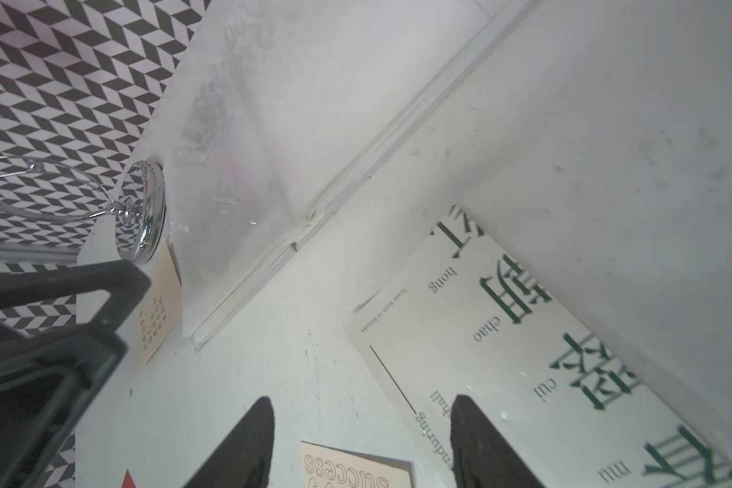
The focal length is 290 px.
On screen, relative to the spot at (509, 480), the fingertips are higher.
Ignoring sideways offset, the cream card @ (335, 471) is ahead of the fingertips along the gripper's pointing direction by 0.04 m.
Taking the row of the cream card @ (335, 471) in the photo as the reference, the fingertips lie above it.
